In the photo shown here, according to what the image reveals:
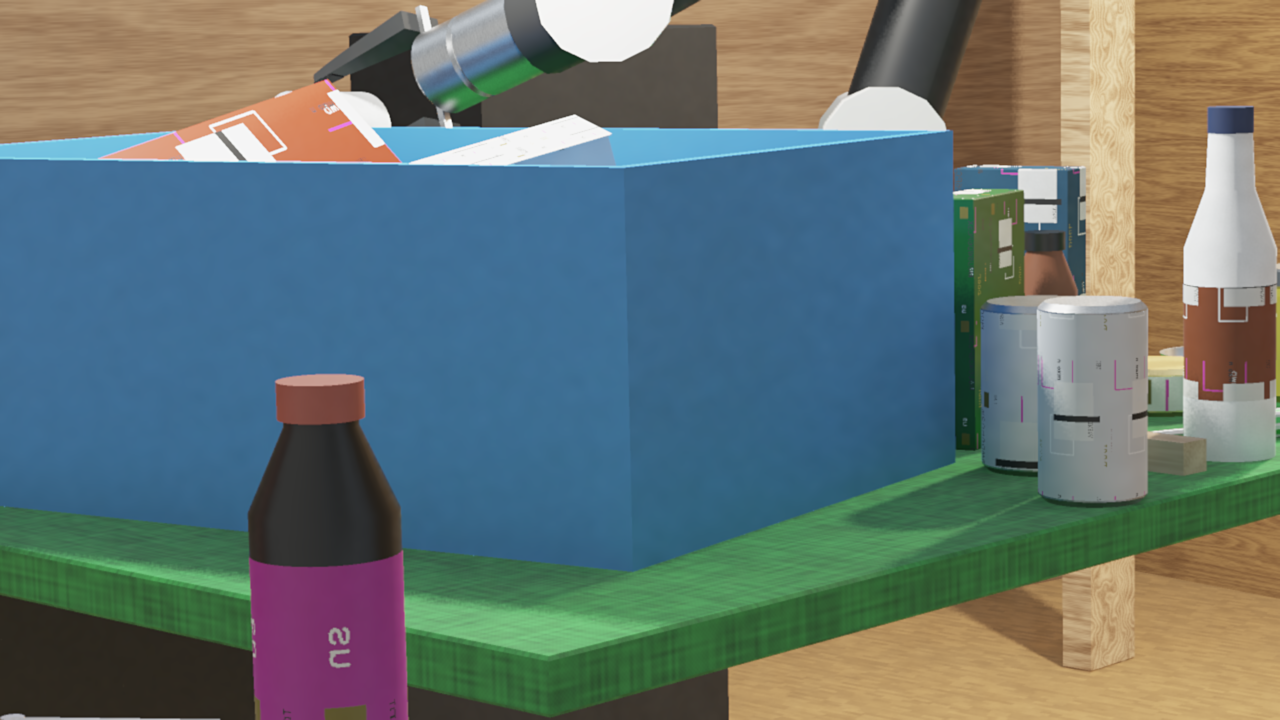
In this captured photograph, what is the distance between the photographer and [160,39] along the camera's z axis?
182.30 inches

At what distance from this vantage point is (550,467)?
1.556 m

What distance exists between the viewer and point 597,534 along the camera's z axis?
1544 mm

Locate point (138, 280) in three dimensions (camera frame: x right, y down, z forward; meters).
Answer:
(-0.303, -0.048, 1.702)

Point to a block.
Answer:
(1176, 454)

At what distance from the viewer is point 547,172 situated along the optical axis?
1.534 m

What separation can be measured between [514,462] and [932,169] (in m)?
0.403

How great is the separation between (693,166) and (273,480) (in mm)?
653

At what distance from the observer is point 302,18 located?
15.712ft

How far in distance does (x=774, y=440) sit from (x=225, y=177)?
1.174ft

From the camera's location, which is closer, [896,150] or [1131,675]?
[896,150]

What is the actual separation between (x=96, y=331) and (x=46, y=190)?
93 millimetres

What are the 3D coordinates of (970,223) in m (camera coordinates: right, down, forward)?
(0.222, -0.092, 1.898)

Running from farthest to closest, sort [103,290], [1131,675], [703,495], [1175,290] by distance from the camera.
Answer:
[1175,290] → [1131,675] → [103,290] → [703,495]

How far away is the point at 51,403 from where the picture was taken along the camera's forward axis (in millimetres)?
1752

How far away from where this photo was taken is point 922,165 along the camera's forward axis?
180.8 centimetres

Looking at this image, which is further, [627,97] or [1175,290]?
[1175,290]

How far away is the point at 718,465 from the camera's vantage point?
1607 mm
